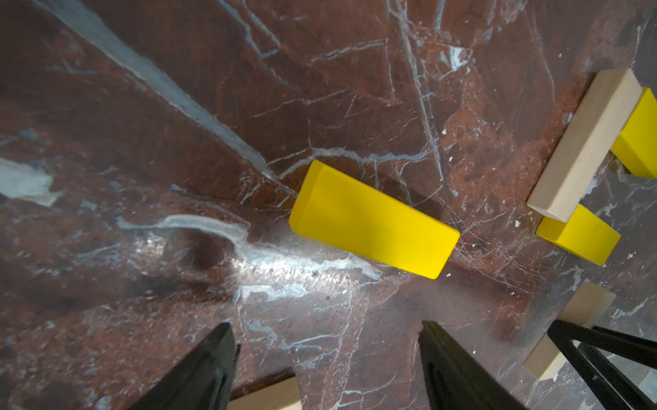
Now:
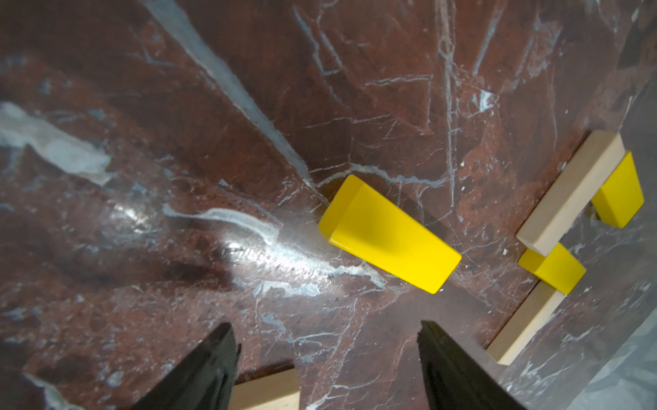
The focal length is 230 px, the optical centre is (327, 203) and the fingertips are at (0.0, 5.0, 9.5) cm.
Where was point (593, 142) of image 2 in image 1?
[601, 85]
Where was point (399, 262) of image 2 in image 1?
[390, 250]
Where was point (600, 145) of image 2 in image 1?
[608, 87]
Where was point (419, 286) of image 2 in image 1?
[419, 273]
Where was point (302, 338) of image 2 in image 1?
[297, 343]
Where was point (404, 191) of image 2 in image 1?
[382, 171]
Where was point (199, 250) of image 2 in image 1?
[165, 261]
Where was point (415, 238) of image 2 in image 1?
[403, 222]
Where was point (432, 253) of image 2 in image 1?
[426, 236]
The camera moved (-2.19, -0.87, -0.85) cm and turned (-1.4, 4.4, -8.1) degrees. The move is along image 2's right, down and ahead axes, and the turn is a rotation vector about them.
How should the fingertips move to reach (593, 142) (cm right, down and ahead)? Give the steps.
Same point in image 1: (601, 85)
Lens distortion: small, but non-square pixels can throw off triangulation
Estimated depth ≈ 16.5 cm
Right of the camera ≈ 19.2 cm
Down from the camera ≈ -4.1 cm
From the fingertips = (right, down, depth) - fingertips = (19.2, -4.1, 16.5) - (0.0, 5.0, 9.5) = (19.2, -9.1, 7.0) cm
Between the fingers? no
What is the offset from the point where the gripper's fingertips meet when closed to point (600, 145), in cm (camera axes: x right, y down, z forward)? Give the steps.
Same point in image 1: (608, 87)
Lens distortion: small, but non-square pixels can throw off triangulation
Estimated depth ≈ 16.2 cm
Right of the camera ≈ 19.3 cm
Down from the camera ≈ -3.9 cm
From the fingertips = (right, down, depth) - fingertips = (19.3, -3.9, 16.2) - (0.0, 5.0, 9.5) = (19.3, -8.9, 6.7) cm
Between the fingers? no
